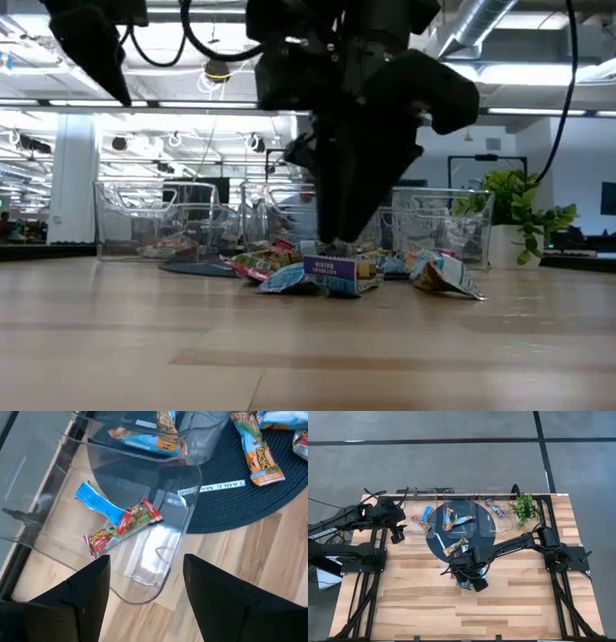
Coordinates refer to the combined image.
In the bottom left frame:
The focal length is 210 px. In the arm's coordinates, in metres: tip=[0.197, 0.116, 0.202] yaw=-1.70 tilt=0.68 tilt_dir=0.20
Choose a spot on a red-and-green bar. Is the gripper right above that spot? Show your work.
Red-and-green bar: pixel (139, 519)
Going straight down, the gripper lands at: (172, 580)
Gap right in the image ≈ -0.042 m
Gap up in the image ≈ 0.088 m
Image right, in the arm's axes = (cos(yaw), sin(yaw)) = (cos(-1.70), sin(-1.70)) = (-0.129, -0.992)
Image up, in the arm's axes = (-sin(yaw), cos(yaw)) = (0.992, -0.129)
Move = gap right × image right + gap up × image up = -0.042 × (-0.129, -0.992) + 0.088 × (0.992, -0.129) = (0.093, 0.030) m
Goal = tip + move = (0.197, 0.116) + (0.093, 0.030) = (0.290, 0.146) m
Length of the move = √(0.093² + 0.030²) = 0.098 m
Lined up (within 0.02 m)? 0.098 ≥ 0.02, so no
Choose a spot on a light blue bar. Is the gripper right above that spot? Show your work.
Light blue bar: pixel (97, 502)
Going straight down, the gripper lands at: (172, 580)
Gap right in the image ≈ -0.107 m
Gap up in the image ≈ 0.119 m
Image right, in the arm's axes = (cos(yaw), sin(yaw)) = (cos(-1.70), sin(-1.70)) = (-0.129, -0.992)
Image up, in the arm's axes = (-sin(yaw), cos(yaw)) = (0.992, -0.129)
Move = gap right × image right + gap up × image up = -0.107 × (-0.129, -0.992) + 0.119 × (0.992, -0.129) = (0.132, 0.091) m
Goal = tip + move = (0.197, 0.116) + (0.132, 0.091) = (0.329, 0.207) m
Length of the move = √(0.132² + 0.091²) = 0.160 m
Lined up (within 0.02 m)? 0.160 ≥ 0.02, so no
